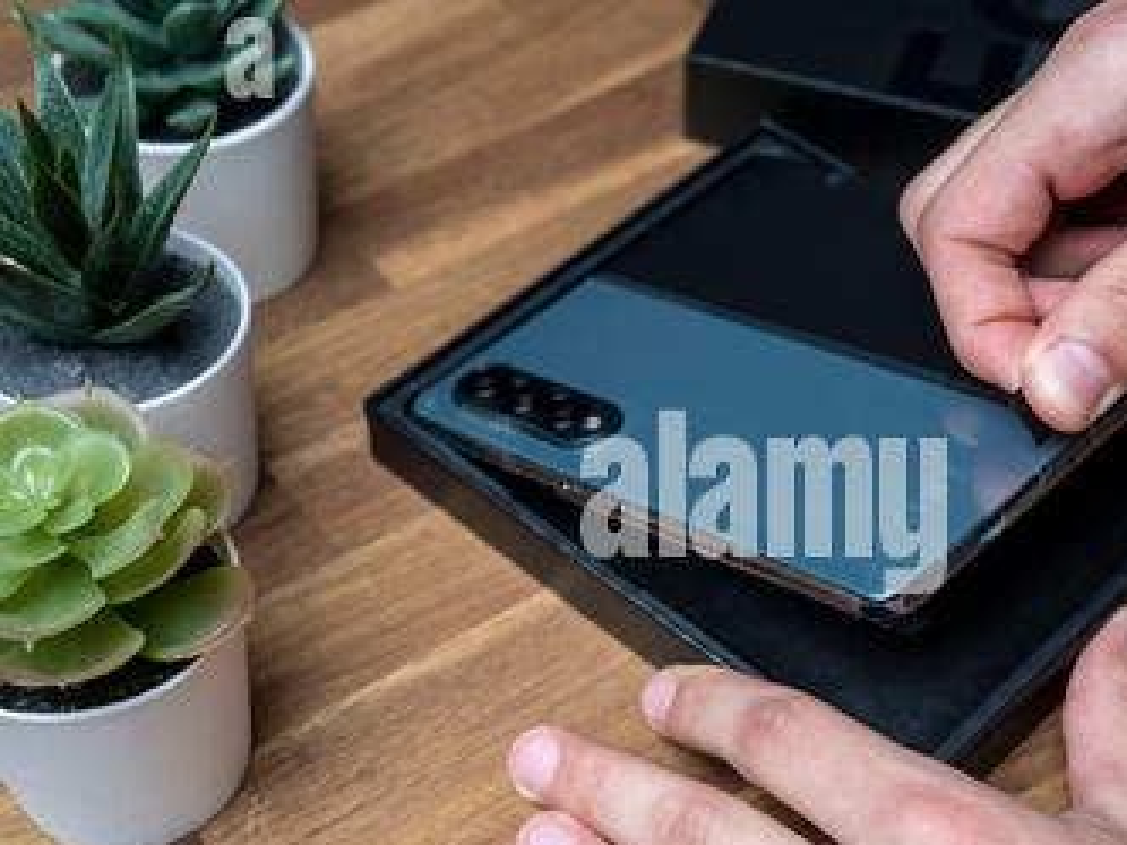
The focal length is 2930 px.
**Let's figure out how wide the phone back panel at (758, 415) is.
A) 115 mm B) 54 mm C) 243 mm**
B) 54 mm

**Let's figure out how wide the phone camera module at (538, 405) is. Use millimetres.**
14 mm

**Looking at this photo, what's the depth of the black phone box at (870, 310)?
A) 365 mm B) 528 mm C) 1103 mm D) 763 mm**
D) 763 mm

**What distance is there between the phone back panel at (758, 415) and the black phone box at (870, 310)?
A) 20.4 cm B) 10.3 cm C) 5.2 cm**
C) 5.2 cm

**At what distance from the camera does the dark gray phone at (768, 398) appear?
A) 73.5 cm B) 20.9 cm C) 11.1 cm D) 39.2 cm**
A) 73.5 cm

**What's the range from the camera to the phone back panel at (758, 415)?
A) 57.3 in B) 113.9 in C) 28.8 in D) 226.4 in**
C) 28.8 in

